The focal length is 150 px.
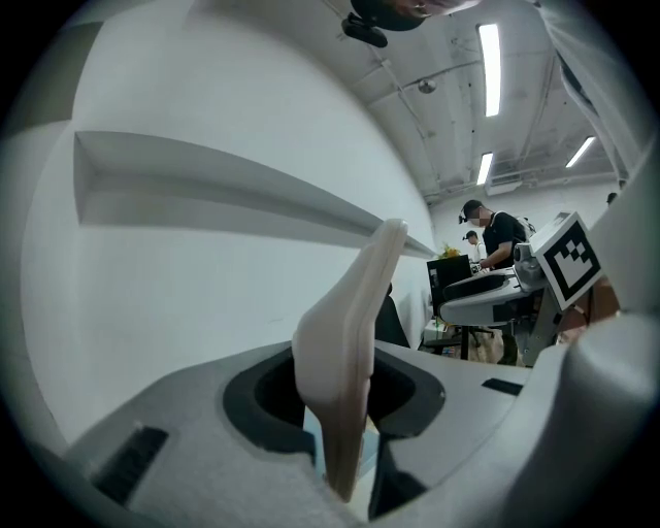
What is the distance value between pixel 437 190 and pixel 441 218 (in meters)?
1.252

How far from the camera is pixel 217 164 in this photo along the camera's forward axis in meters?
0.307

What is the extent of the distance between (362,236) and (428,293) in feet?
8.723

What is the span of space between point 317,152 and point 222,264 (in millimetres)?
532

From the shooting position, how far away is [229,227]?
1.383ft

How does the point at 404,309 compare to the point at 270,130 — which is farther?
the point at 404,309

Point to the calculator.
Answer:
(349, 339)

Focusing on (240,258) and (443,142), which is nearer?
(240,258)

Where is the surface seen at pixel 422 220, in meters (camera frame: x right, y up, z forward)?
(1.688, 0.756, 2.586)

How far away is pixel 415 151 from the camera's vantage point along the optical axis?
2242 mm

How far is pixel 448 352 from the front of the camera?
5.576 feet

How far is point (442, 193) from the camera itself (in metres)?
3.776

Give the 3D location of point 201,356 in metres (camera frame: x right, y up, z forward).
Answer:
(-0.346, -0.256, 0.303)

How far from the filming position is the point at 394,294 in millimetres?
1388

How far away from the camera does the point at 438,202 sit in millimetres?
4394

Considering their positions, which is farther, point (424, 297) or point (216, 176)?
point (424, 297)

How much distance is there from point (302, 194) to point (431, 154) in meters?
3.300

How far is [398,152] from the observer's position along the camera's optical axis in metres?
2.263
